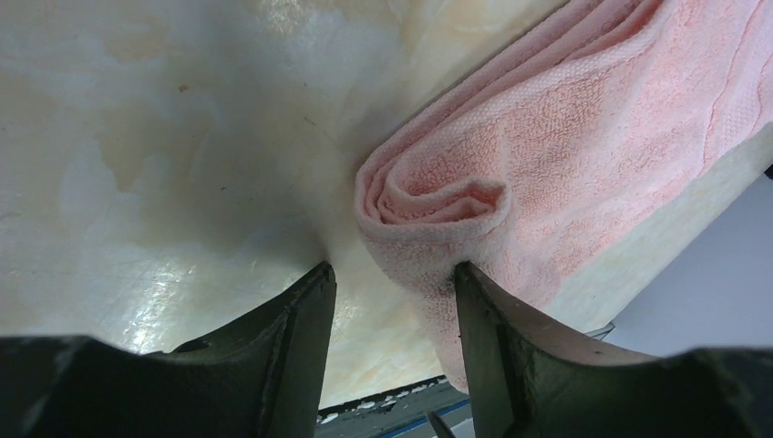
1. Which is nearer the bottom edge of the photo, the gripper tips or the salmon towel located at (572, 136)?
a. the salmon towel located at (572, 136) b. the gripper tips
b
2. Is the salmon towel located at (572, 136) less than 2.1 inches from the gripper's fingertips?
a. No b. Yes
a
